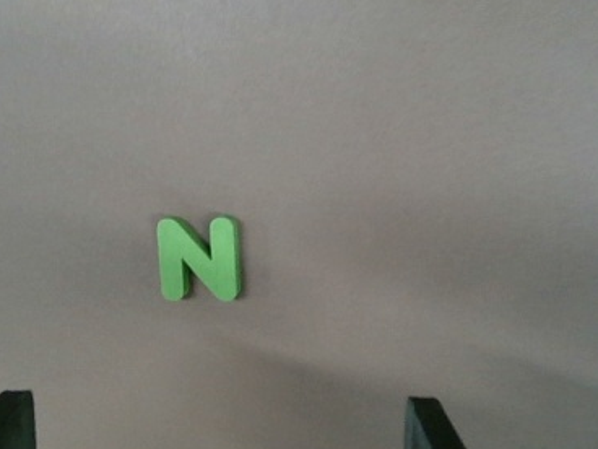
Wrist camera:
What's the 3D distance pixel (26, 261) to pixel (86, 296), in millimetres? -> 29 millimeters
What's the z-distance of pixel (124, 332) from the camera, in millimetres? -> 254 millimeters
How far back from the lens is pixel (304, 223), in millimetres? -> 237 millimeters
